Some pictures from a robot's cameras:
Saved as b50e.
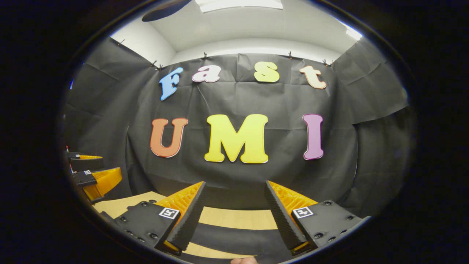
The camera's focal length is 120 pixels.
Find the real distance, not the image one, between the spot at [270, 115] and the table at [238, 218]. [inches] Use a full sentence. The table at [238, 218] lies at a distance from the spot at [270, 115] of about 29.2 inches.
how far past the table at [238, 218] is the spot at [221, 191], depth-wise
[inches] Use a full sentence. Relative to the table at [238, 218], the spot at [221, 191] is further back by 6.6 inches.
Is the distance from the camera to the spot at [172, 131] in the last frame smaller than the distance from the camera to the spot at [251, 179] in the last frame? nope
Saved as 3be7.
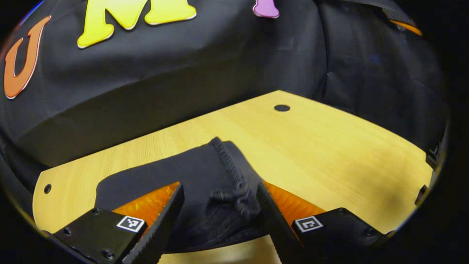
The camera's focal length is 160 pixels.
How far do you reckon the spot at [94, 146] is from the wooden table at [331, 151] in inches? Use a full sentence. The spot at [94, 146] and the wooden table at [331, 151] are 24.0 inches apart.
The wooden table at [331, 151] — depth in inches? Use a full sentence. The wooden table at [331, 151] appears at a camera distance of 9.9 inches.
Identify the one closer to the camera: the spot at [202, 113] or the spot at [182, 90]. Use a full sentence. Looking at the spot at [202, 113] and the spot at [182, 90], what sits nearer the lens is the spot at [182, 90].
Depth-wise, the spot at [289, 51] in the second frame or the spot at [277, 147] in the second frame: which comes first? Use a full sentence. Of the spot at [277, 147] in the second frame and the spot at [289, 51] in the second frame, the one nearer the lens is the spot at [277, 147] in the second frame.
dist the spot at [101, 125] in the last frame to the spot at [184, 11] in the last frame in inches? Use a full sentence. The 3D distance between the spot at [101, 125] in the last frame and the spot at [184, 11] in the last frame comes to 16.7 inches.
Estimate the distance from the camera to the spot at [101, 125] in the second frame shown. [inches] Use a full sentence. Measured from the camera, the spot at [101, 125] in the second frame shown is 12.4 inches away.
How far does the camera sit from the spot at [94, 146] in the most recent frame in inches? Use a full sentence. Relative to the camera, the spot at [94, 146] in the most recent frame sits at a depth of 12.9 inches.
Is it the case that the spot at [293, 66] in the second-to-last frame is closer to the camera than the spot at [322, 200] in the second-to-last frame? nope
